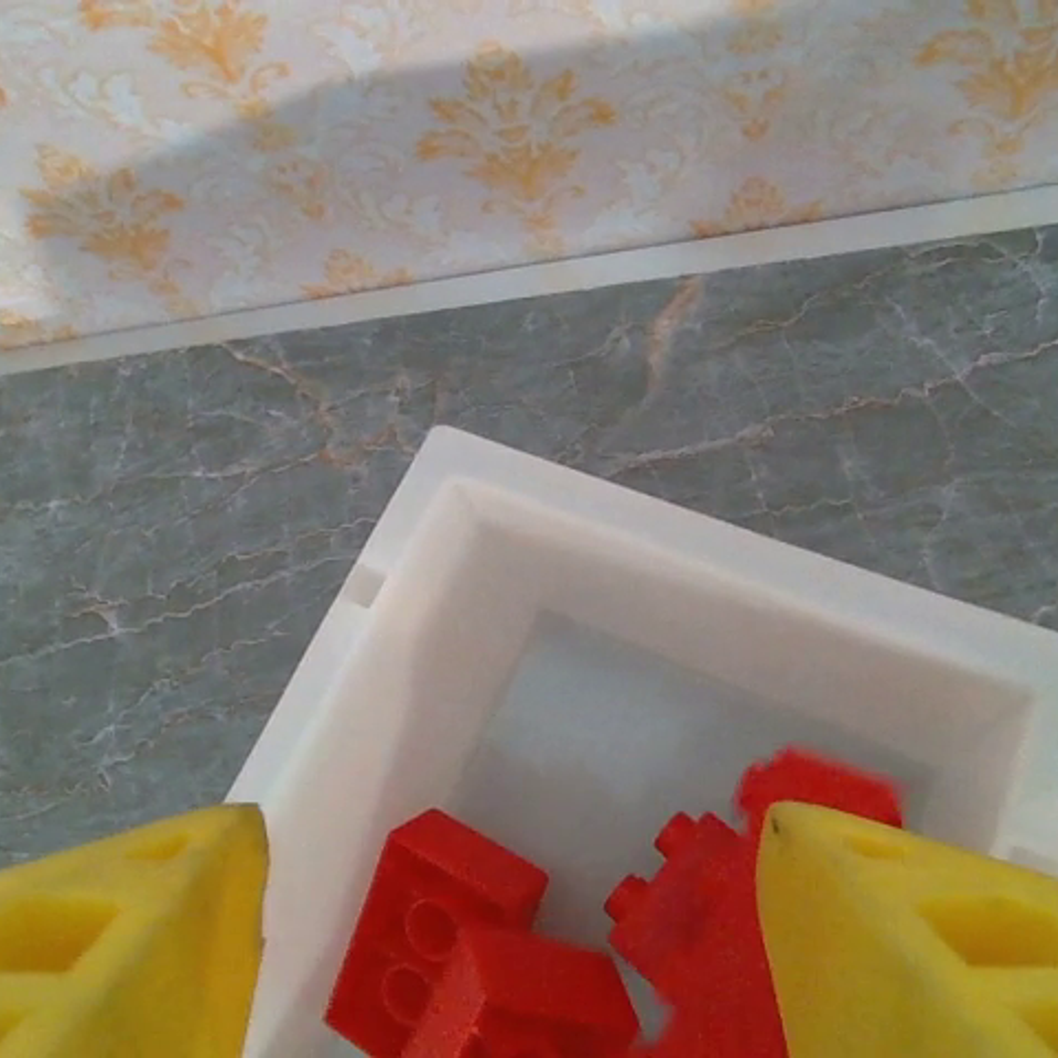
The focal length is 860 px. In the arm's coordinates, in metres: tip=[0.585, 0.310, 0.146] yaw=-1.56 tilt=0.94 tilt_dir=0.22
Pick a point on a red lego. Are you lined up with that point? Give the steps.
Red lego: pixel (521, 992)
Spot straight below the gripper: (636, 887)
Error right in the image ≈ -0.019 m
Error up in the image ≈ -0.018 m
Image right, in the arm's axes = (cos(yaw), sin(yaw)) = (cos(-1.56), sin(-1.56)) = (0.011, -1.000)
Image up, in the arm's axes = (-sin(yaw), cos(yaw)) = (1.000, 0.011)
Move = error right * image right + error up * image up = -0.019 * (0.011, -1.000) + (-0.018) * (1.000, 0.011) = (-0.018, 0.019) m
Goal = tip + move = (0.585, 0.310) + (-0.018, 0.019) = (0.567, 0.329) m
Distance to move = sqrt((-0.018)^2 + 0.019^2) = 0.026 m
Lined up (within 0.02 m)? 0.026 >= 0.02, so no
